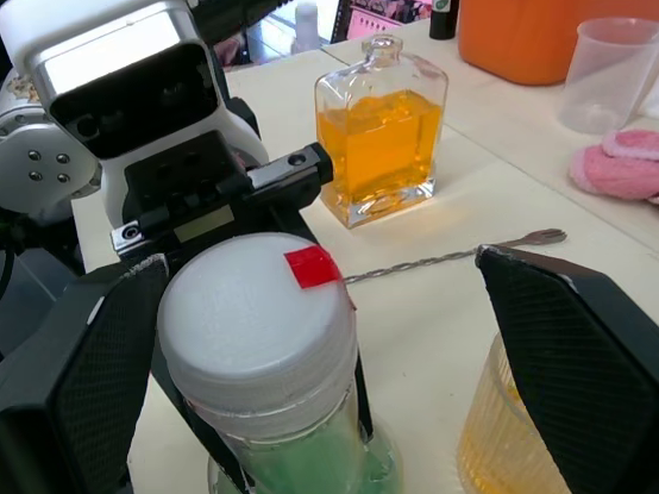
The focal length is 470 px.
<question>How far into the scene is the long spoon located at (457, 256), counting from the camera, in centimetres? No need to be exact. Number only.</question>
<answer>36</answer>
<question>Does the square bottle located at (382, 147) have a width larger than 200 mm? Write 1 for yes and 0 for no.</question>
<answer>0</answer>
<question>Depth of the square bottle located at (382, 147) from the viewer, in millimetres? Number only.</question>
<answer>356</answer>
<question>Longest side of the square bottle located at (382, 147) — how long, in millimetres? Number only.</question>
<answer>142</answer>
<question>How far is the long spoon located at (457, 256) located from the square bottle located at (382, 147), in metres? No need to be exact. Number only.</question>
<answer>0.10</answer>
